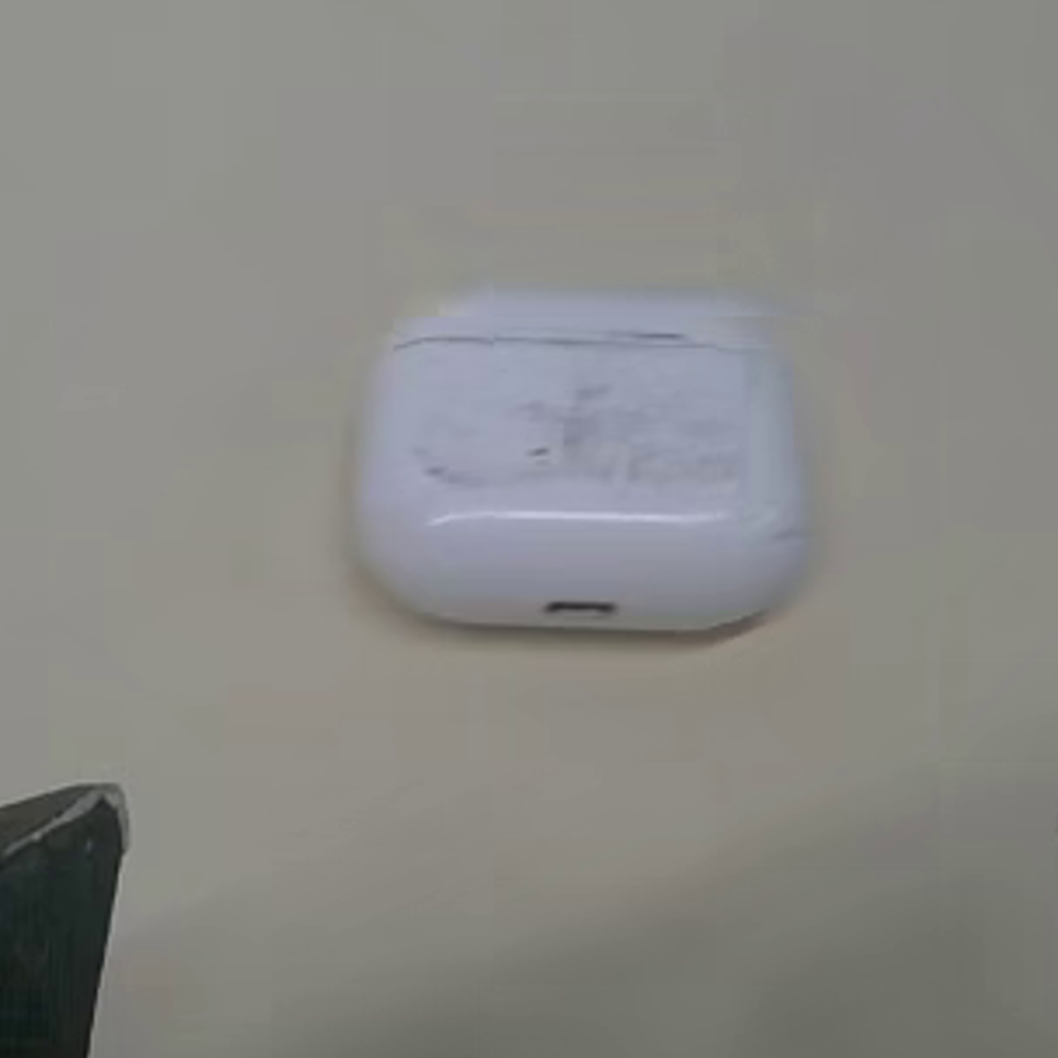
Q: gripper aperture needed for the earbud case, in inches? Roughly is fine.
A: 2in
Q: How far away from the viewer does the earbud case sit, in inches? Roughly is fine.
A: 6in
